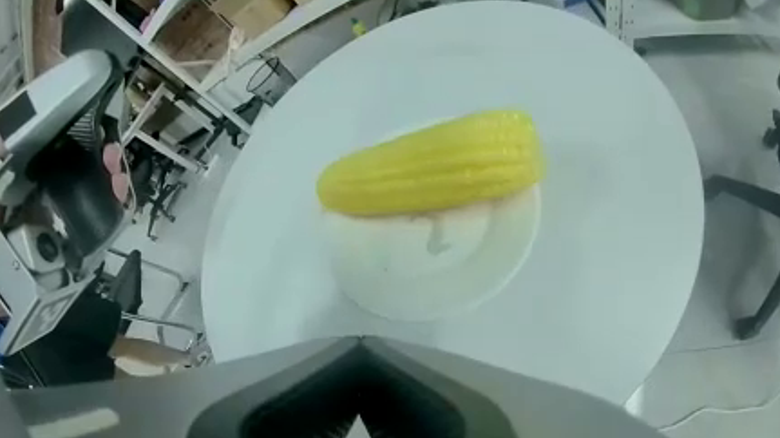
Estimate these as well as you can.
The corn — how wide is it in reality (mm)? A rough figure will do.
about 53 millimetres
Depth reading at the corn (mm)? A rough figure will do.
about 155 millimetres
